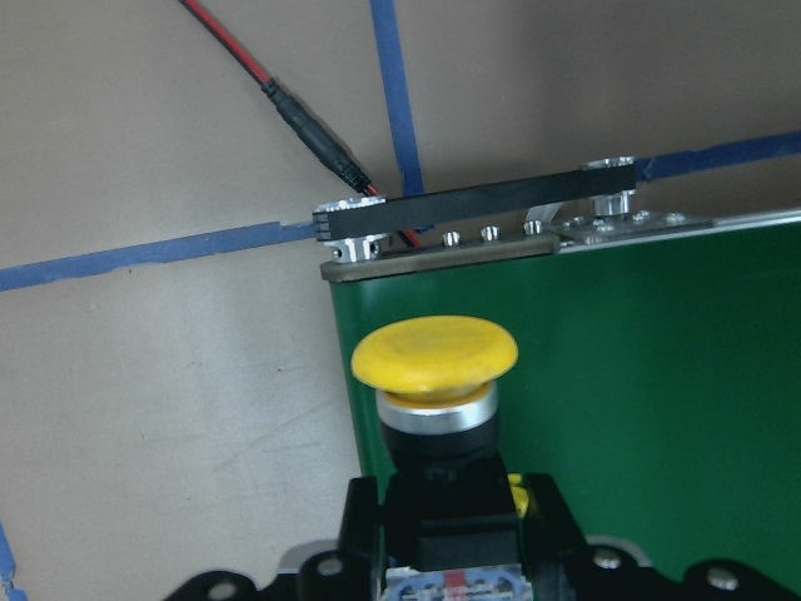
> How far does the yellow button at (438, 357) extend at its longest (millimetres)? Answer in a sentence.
The true length of the yellow button at (438, 357), not its pixel size, is 39mm.
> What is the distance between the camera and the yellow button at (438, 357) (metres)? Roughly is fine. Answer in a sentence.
In this image, the depth of the yellow button at (438, 357) is roughly 0.13m.
